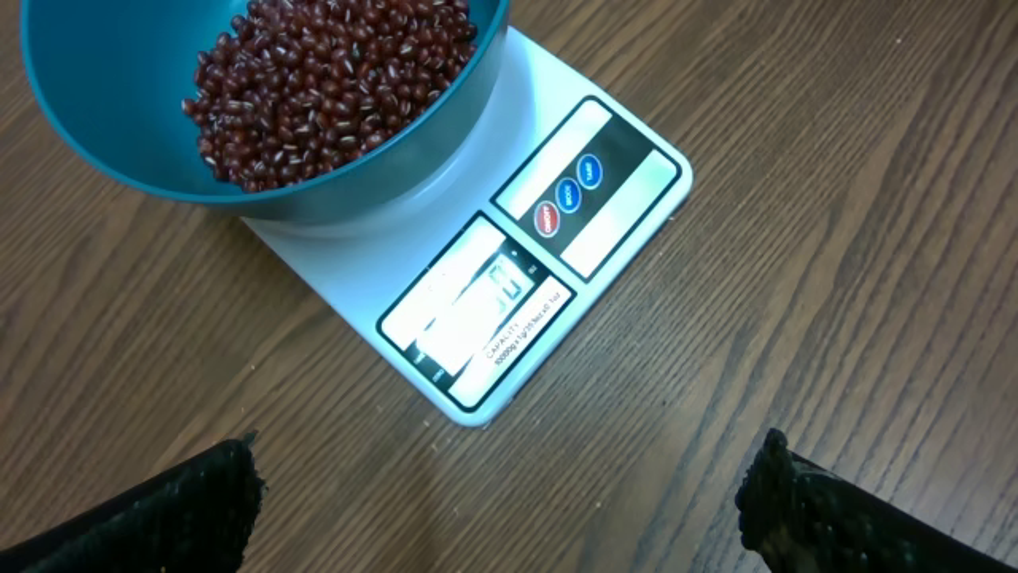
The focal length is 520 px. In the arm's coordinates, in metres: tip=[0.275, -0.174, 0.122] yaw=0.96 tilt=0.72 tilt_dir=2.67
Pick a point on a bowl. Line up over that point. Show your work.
Bowl: pixel (110, 152)
Going straight down, the gripper lands at: (542, 444)
Offset right in the picture ≈ -0.135 m
Offset up in the picture ≈ 0.091 m
Picture right, in the arm's axes = (cos(yaw), sin(yaw)) = (cos(0.96), sin(0.96)) = (0.574, 0.819)
Picture up, in the arm's axes = (-sin(yaw), cos(yaw)) = (-0.819, 0.574)
Move = offset right × picture right + offset up × picture up = -0.135 × (0.574, 0.819) + 0.091 × (-0.819, 0.574) = (-0.152, -0.058) m
New position = tip + move = (0.275, -0.174) + (-0.152, -0.058) = (0.123, -0.232) m
Length of the move = √((-0.152)² + (-0.058)²) = 0.163 m
Lined up already (within 0.02 m)? 0.163 ≥ 0.02, so no
